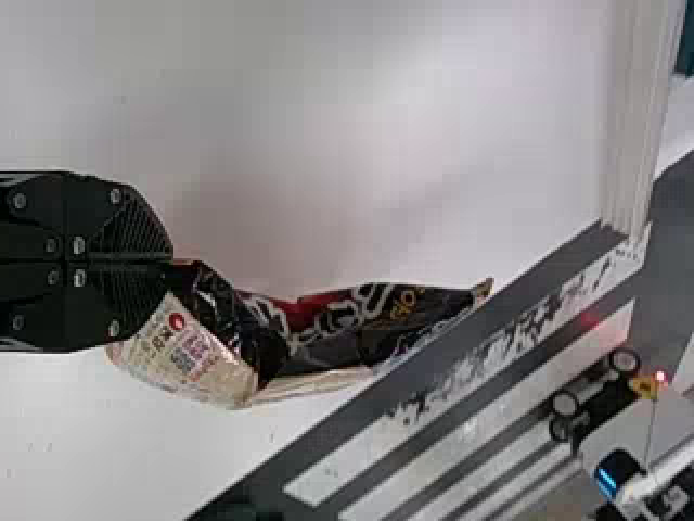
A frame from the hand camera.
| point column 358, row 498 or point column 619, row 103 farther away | point column 358, row 498 |
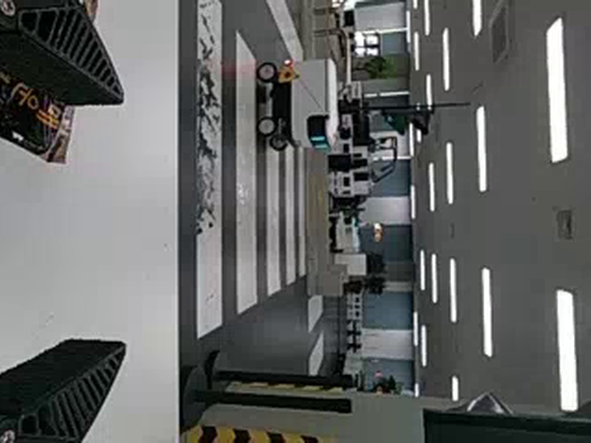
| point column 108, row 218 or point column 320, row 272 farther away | point column 320, row 272 |
